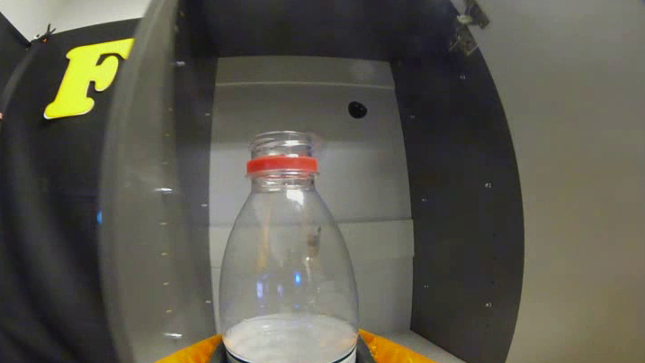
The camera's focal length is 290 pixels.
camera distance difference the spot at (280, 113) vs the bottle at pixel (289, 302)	16 inches
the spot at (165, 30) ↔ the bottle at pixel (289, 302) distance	11 inches
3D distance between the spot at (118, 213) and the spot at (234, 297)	5 inches
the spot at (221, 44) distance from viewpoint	18 inches
